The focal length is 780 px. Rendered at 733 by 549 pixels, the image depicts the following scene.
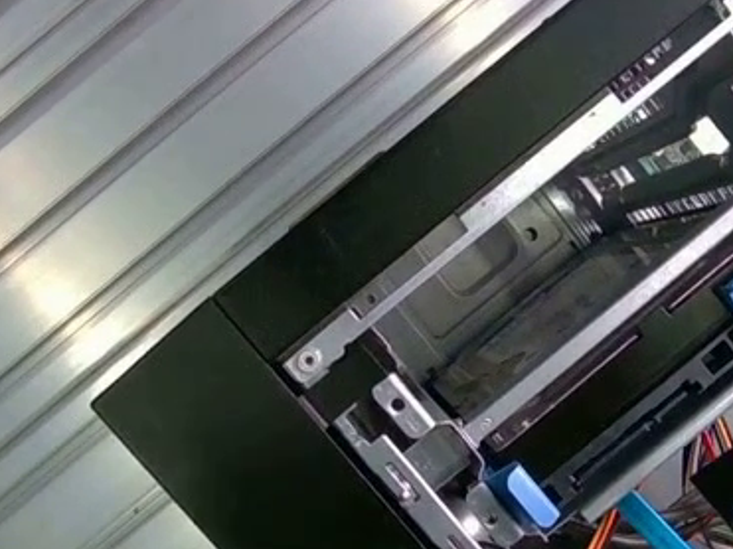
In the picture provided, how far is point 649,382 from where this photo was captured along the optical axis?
19.0 centimetres

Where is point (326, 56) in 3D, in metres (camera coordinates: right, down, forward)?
(-0.016, -0.092, 0.344)

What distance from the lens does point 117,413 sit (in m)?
0.166

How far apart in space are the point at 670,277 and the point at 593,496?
0.193 ft

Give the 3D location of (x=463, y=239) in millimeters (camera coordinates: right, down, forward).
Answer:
(22, -7, 175)

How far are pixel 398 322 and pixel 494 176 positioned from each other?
0.172m

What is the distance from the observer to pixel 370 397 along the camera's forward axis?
0.181 m

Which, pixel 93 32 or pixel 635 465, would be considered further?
pixel 93 32

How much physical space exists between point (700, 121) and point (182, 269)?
213 mm

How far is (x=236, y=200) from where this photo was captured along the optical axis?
34.2cm

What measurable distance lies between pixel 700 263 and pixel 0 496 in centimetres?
29.8

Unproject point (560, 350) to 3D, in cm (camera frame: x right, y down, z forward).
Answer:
(4.8, 1.9, 18.9)

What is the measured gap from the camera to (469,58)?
13.61 inches

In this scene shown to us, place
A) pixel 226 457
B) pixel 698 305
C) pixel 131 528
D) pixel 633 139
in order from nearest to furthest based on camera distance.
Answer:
pixel 226 457, pixel 698 305, pixel 633 139, pixel 131 528

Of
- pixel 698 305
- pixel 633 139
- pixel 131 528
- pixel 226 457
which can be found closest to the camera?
pixel 226 457

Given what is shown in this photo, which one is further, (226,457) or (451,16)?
(451,16)

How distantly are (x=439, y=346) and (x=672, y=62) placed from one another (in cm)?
18.3

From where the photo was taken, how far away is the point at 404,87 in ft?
1.131

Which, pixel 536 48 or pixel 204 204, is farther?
pixel 204 204

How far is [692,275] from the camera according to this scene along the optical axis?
0.626 feet

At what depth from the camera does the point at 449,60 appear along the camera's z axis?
0.345 metres

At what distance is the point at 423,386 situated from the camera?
0.332 m

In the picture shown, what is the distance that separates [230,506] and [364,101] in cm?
21.8
